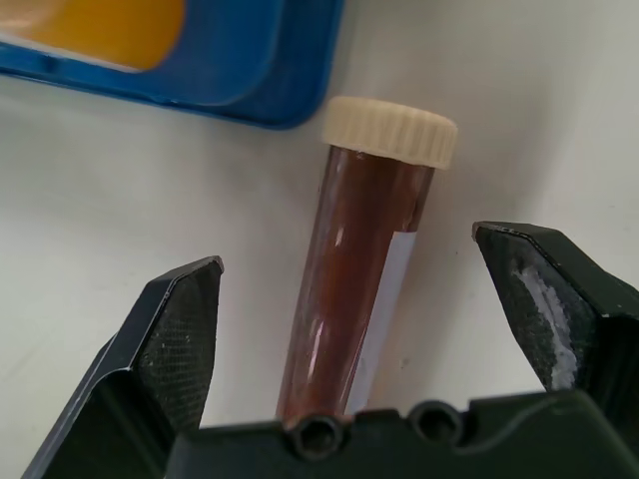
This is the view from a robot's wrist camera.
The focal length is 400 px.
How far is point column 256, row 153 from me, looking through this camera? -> 133 millimeters
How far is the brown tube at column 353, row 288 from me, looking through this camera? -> 109 millimeters
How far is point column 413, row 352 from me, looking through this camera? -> 129 millimeters
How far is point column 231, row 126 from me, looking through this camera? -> 133 millimeters
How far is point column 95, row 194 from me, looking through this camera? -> 151 millimeters
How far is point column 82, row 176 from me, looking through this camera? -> 151 millimeters
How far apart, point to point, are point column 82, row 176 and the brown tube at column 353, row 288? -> 115 millimeters
